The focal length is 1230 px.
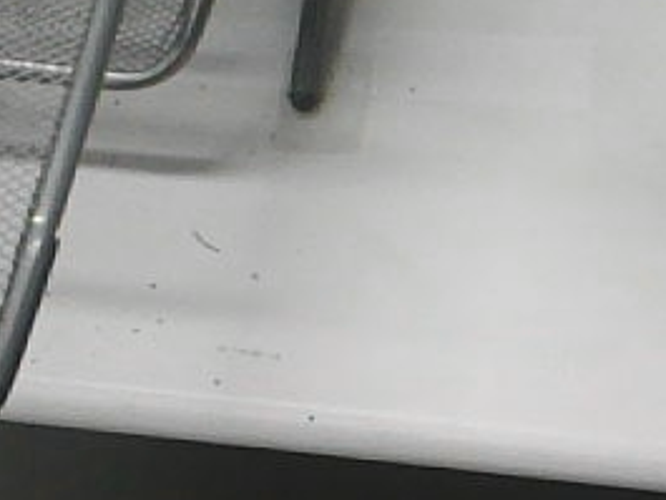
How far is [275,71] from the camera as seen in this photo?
436 millimetres

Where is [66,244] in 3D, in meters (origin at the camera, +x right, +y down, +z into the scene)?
(-0.085, -0.001, 0.414)

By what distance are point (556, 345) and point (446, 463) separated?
50mm

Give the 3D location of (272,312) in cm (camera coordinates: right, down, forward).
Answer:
(-1.9, 2.0, 39.2)

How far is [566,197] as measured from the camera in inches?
15.64

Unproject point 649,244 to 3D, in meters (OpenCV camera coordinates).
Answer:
(0.100, -0.002, 0.385)

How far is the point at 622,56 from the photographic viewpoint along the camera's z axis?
42.1 cm

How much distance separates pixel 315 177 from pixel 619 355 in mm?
117

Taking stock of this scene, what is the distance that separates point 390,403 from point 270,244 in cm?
6.8

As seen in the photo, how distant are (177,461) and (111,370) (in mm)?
646

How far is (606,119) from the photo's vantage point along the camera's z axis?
409 millimetres

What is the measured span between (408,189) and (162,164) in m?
0.083

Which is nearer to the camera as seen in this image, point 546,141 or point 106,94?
point 546,141

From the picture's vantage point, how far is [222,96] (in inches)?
17.06

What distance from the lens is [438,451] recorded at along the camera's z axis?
366mm

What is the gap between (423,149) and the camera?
0.413 meters

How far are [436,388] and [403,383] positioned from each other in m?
0.010

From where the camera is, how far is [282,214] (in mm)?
408

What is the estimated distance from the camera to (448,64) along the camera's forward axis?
429 mm
